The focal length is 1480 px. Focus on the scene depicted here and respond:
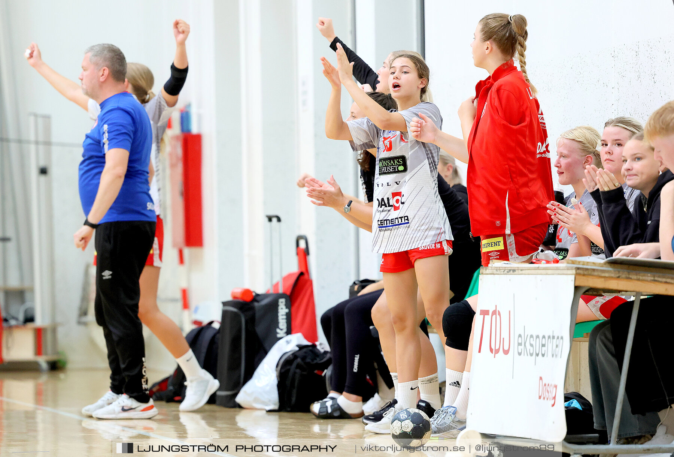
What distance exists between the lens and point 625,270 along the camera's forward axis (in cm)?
376

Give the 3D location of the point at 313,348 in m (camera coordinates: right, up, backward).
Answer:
(-0.13, -0.67, -8.30)

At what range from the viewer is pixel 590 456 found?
4.34 meters

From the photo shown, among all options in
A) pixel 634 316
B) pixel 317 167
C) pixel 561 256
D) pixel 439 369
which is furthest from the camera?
pixel 317 167

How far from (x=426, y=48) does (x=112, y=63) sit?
2.30 m

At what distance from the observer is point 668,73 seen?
5.93m

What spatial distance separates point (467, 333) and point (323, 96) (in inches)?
208

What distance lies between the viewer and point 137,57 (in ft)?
47.0

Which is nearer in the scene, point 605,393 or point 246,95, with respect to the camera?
point 605,393

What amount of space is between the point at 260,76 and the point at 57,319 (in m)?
3.74

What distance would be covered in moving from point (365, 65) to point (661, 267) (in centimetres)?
383

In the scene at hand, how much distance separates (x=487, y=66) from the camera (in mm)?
5465

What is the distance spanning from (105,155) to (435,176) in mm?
2077

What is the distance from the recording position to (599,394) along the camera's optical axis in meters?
4.45

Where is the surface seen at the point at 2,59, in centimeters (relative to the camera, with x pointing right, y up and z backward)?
(-311, 157, -1375)

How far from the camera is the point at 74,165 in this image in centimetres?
1405

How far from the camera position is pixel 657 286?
3.78 metres

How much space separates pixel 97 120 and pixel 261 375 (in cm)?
169

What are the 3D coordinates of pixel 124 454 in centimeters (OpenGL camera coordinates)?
(-74, -78, -512)

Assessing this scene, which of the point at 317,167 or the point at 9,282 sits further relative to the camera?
the point at 9,282

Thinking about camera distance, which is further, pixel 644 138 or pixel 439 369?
pixel 439 369

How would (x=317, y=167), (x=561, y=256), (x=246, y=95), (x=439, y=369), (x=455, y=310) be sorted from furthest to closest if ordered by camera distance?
(x=246, y=95) > (x=317, y=167) > (x=439, y=369) > (x=561, y=256) > (x=455, y=310)

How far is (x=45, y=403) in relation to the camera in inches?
338
